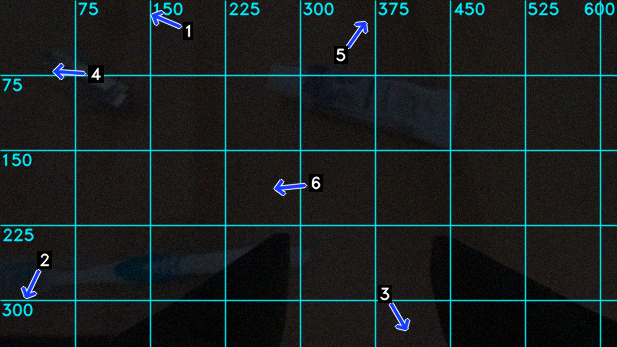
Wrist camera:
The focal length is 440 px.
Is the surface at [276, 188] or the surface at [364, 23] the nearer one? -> the surface at [276, 188]
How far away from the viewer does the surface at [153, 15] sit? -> 11.4 inches
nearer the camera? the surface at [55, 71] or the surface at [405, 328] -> the surface at [405, 328]
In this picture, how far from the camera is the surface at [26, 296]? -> 8.7 inches
